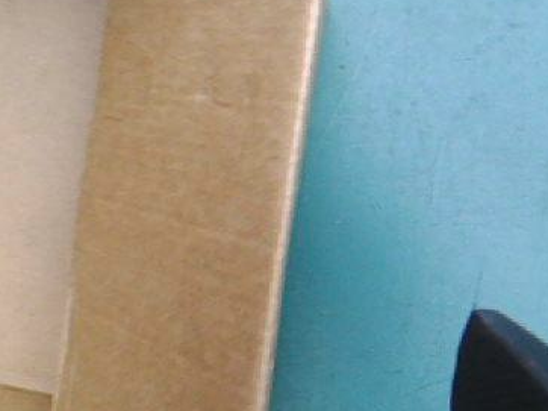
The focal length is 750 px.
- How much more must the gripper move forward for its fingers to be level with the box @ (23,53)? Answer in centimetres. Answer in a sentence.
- Only counting the approach direction, the box @ (23,53) is forward of the fingertip plane by 20.2 cm.
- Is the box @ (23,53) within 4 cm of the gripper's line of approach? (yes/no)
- No
